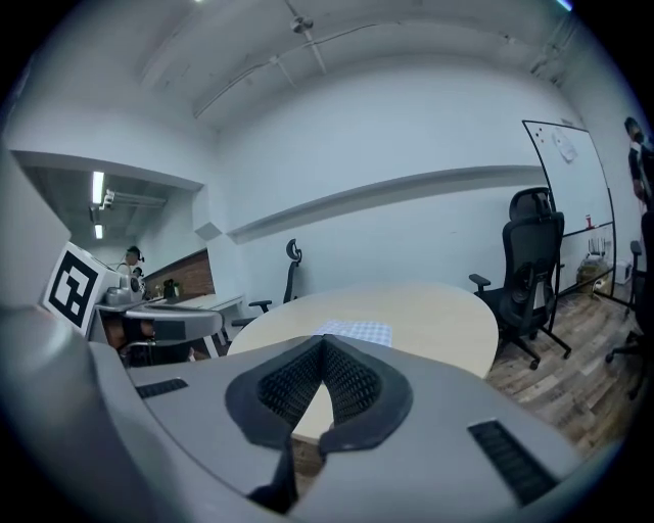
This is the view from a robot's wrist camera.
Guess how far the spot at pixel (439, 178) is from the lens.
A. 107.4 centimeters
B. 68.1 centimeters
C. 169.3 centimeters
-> A
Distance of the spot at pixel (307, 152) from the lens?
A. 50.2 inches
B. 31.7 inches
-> A
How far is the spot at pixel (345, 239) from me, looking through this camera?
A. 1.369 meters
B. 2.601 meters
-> A
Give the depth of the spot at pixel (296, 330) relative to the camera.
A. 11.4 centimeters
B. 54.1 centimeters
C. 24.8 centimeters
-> B
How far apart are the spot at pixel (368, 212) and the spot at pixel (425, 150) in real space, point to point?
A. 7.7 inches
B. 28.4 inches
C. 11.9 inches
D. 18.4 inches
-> B
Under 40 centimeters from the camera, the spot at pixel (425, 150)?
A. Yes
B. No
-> B
